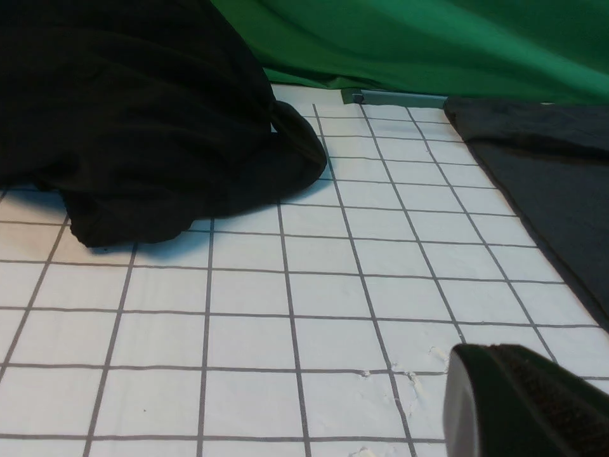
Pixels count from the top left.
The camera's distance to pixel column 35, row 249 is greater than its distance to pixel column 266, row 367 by 2.0 inches.
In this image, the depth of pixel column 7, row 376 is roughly 10.2 inches.
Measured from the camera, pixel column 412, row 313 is 13.2 inches away.
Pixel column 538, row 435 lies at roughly 3.4 inches from the camera.
